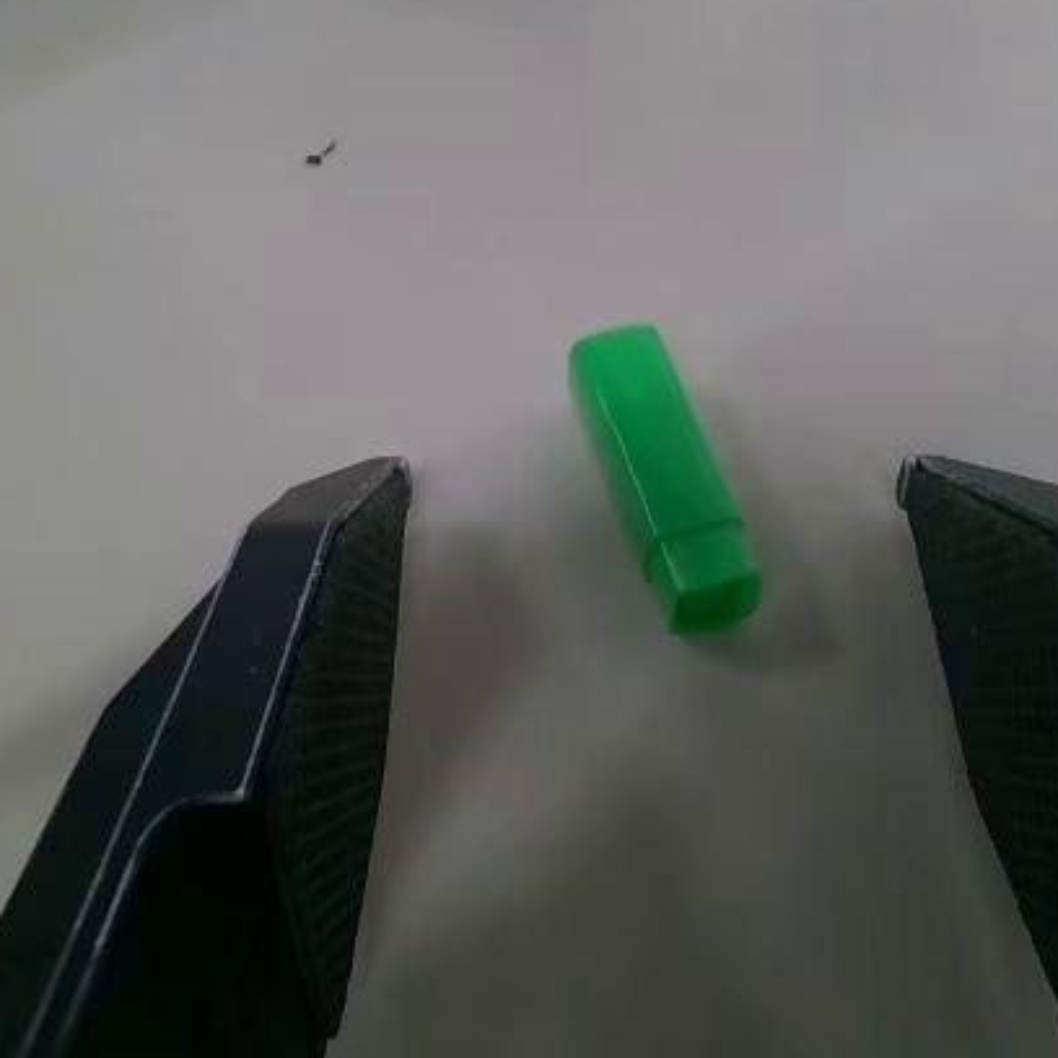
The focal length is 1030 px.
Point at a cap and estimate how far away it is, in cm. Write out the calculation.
Pixel: (662, 470)
Opposite edges: (601, 329), (728, 628)
Span in pixels = √((728 − 601)² + (628 − 329)²) = 325 px
Real span ≈ 3.3 cm
Depth = focal length × real span / span in pixels = 1030 × 3.3 / 325 = 10.5 cm
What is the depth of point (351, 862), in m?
0.07
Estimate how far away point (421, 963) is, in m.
0.08
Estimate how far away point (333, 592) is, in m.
0.07
